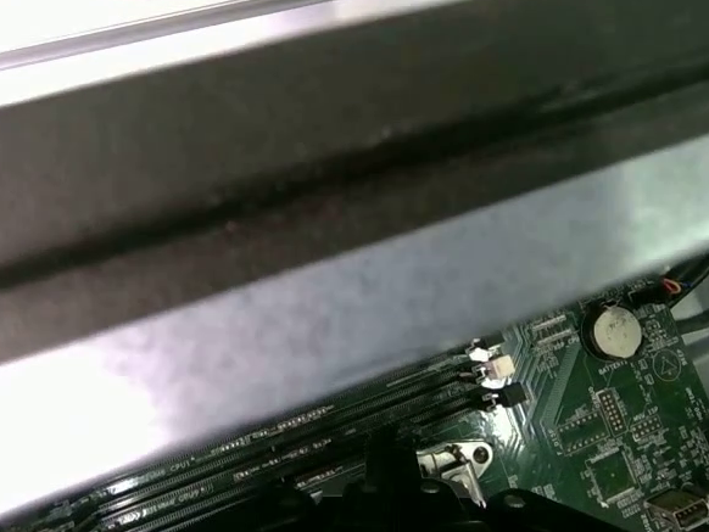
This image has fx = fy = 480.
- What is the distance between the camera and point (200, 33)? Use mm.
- Roughly 206 millimetres.
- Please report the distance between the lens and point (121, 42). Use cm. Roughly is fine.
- Estimated at 20 centimetres.
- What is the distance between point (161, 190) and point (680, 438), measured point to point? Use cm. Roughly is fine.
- Roughly 22 centimetres in a straight line.
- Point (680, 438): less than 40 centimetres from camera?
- Yep.
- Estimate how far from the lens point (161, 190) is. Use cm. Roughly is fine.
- About 2 centimetres from the camera.
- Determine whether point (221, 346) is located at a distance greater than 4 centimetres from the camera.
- Nope.
